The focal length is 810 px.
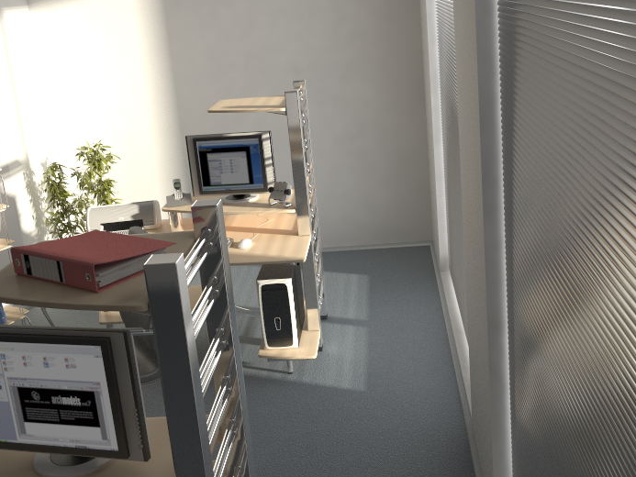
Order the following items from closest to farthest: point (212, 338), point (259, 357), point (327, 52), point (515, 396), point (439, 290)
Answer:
point (212, 338)
point (515, 396)
point (259, 357)
point (439, 290)
point (327, 52)

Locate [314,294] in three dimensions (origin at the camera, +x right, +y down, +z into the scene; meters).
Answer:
(-0.02, 0.33, 4.79)

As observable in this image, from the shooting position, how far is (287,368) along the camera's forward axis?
15.3 ft

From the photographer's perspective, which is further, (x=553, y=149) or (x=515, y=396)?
(x=515, y=396)

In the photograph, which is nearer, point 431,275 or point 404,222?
point 431,275

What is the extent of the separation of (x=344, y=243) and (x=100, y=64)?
239 centimetres

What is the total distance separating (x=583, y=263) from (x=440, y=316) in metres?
3.63

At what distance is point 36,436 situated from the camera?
227cm

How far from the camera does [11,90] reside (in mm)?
5904

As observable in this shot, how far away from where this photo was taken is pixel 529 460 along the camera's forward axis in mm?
2620

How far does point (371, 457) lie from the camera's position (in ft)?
12.5

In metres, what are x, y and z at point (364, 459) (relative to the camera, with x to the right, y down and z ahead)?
(0.22, 1.01, 3.79)

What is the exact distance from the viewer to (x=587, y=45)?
1.46m

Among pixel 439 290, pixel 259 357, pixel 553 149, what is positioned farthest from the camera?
pixel 439 290

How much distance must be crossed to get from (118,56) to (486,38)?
432 centimetres

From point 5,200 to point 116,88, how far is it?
49.1 inches

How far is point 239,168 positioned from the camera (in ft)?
15.9

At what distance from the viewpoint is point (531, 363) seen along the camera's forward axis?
7.88ft

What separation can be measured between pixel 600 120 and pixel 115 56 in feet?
17.9

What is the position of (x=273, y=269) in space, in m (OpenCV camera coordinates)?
(-0.26, 0.18, 4.70)

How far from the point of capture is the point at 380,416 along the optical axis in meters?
4.13

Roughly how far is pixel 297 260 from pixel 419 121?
2435mm

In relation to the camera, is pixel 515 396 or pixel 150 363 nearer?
pixel 515 396
